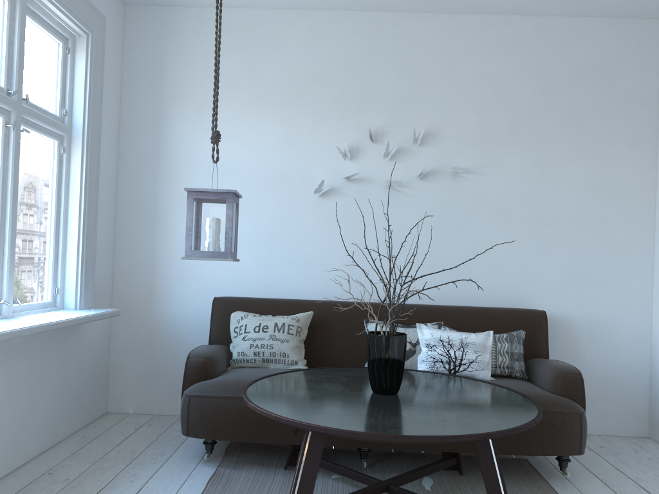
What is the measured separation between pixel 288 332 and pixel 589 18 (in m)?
2.91

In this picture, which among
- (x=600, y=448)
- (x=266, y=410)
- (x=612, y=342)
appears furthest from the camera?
(x=612, y=342)

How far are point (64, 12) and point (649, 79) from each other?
3.66m

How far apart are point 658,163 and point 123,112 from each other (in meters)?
3.64

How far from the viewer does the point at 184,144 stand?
392cm

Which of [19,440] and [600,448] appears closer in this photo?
[19,440]

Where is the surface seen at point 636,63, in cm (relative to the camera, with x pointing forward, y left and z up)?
(384, -206, 131)

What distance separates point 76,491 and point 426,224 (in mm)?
2556

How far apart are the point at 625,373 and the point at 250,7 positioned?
3.54m

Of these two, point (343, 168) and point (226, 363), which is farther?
point (343, 168)

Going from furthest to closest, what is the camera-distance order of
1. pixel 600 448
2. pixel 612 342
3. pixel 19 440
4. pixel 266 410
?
pixel 612 342 > pixel 600 448 > pixel 19 440 > pixel 266 410

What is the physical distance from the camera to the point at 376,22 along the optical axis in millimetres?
3891

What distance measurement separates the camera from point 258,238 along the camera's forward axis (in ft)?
12.8

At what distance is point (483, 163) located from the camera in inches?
152

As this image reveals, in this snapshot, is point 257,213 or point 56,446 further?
point 257,213

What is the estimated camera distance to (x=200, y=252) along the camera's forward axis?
8.29ft

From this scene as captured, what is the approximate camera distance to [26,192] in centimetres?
297

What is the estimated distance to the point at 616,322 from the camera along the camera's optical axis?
12.5ft

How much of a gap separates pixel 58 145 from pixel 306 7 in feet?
6.09

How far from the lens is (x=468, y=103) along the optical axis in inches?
152

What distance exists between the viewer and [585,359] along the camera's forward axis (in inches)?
150

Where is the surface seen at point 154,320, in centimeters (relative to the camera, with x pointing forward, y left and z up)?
(391, 120, -43)

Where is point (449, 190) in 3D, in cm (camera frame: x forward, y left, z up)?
(386, -81, 45)
